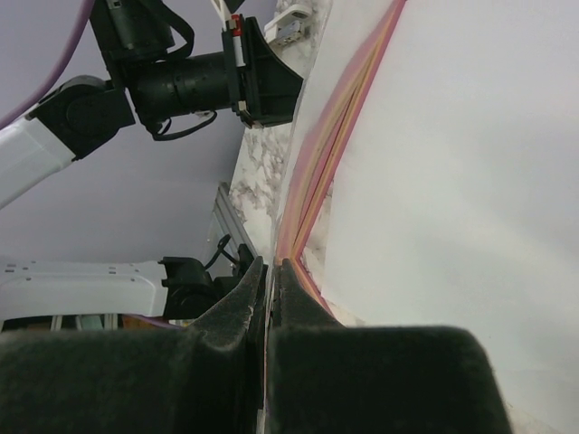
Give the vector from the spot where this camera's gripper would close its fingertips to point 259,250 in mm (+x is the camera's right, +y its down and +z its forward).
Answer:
(-48, 29, 423)

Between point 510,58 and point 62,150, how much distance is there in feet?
1.253

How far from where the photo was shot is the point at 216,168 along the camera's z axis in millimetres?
737

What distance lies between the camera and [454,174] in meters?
0.263

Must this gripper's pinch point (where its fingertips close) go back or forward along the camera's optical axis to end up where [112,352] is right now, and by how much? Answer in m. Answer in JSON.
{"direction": "back", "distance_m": 0.116}

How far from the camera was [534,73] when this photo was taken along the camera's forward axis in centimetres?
21.7

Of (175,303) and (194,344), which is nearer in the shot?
(194,344)

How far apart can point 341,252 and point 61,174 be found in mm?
537

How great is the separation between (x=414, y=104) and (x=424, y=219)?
3.90 inches

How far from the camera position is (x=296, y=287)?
109 millimetres

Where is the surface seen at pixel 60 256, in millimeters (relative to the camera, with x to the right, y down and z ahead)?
(-469, 74, 708)

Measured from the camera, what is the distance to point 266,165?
56.2 cm

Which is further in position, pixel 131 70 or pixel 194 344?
pixel 131 70

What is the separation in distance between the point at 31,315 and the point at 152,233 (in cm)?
36.7

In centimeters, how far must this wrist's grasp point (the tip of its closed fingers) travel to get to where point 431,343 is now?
11.7

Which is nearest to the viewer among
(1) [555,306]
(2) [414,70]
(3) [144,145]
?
(1) [555,306]

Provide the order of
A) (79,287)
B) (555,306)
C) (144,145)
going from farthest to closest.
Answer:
1. (144,145)
2. (79,287)
3. (555,306)

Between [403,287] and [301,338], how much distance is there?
0.287m

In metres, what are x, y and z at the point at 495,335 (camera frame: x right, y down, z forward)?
(0.132, 0.076, 0.229)

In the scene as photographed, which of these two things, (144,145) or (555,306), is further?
(144,145)

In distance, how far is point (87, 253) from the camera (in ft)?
2.386

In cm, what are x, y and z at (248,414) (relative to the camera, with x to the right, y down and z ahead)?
(-0.8, 3.7, 6.7)

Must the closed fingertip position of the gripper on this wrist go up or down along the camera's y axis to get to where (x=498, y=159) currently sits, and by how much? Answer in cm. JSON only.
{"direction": "up", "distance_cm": 5.9}

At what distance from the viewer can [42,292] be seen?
1.317 ft

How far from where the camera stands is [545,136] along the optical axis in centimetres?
20.9

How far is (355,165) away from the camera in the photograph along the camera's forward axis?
36.7cm

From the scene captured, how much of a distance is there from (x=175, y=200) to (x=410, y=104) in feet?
1.840
